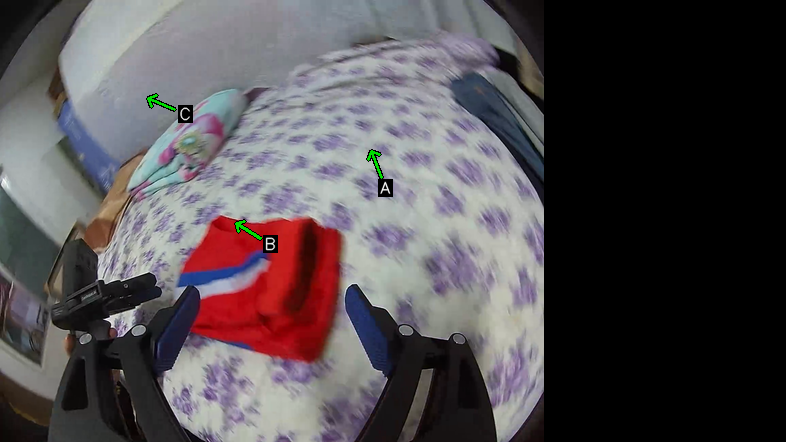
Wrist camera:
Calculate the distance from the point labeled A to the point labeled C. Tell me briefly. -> Close to 0.955 m.
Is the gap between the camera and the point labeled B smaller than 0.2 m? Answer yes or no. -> No
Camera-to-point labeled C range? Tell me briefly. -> The depth is 0.685 m.
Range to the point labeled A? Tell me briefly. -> 0.314 m or so.
